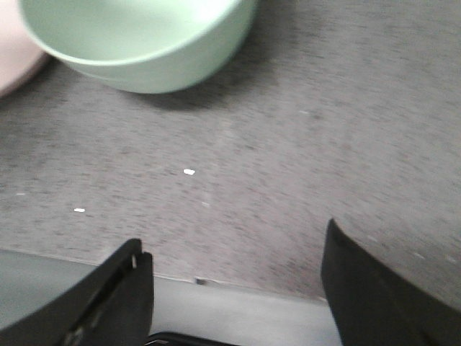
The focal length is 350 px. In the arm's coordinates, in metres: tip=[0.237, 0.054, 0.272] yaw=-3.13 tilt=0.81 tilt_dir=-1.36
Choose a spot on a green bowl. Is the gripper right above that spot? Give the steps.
Green bowl: at (140, 46)
Spot straight below the gripper: (281, 297)
Error right in the image: about -0.118 m
Error up in the image: about 0.232 m
Image right, in the arm's axes = (cos(yaw), sin(yaw)) = (cos(-3.13), sin(-3.13)) = (-1.000, -0.012)
Image up, in the arm's axes = (-sin(yaw), cos(yaw)) = (0.012, -1.000)
Move = error right * image right + error up * image up = -0.118 * (-1.000, -0.012) + 0.232 * (0.012, -1.000) = (0.121, -0.231) m
Target = tip + move = (0.237, 0.054) + (0.121, -0.231) = (0.358, -0.177) m
Length of the move = sqrt(0.121^2 + (-0.231)^2) = 0.261 m
Lined up (within 0.02 m)? 0.261 >= 0.02, so no
